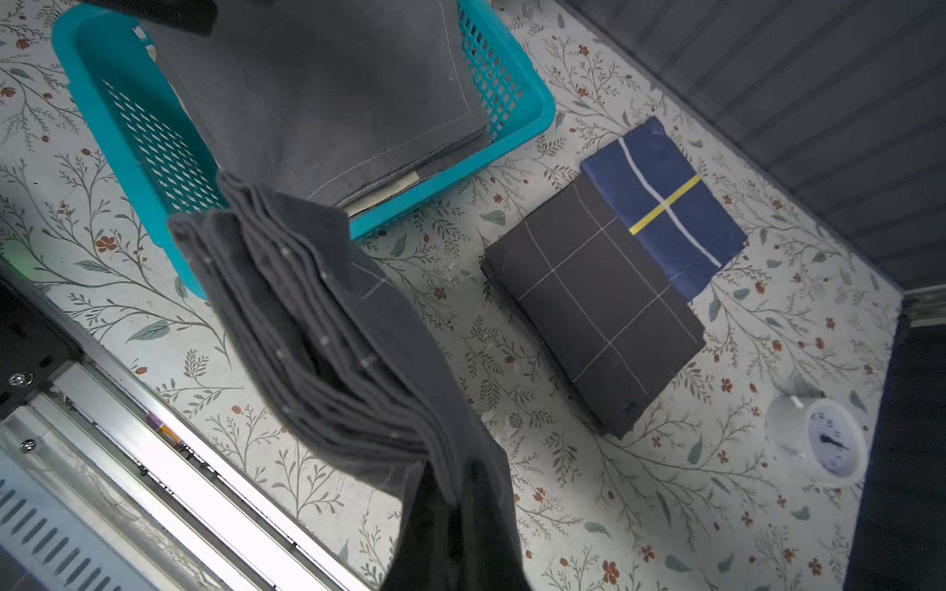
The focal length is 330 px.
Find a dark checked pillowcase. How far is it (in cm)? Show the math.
Position in the image: (569, 267)
Endpoints: (527, 216), (661, 390)
Size in the image = √((661 − 527)² + (390 − 216)²) = 220 px
True size ≈ 23.5 cm
Depth = focal length × true size / size in the image = 330 × 23.5 / 220 = 35.2 cm
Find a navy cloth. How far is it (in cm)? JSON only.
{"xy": [665, 169], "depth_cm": 45.3}
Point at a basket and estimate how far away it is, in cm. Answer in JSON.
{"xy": [149, 140], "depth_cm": 27.2}
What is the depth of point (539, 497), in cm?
33.2
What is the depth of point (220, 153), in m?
0.276
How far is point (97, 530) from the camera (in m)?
0.262
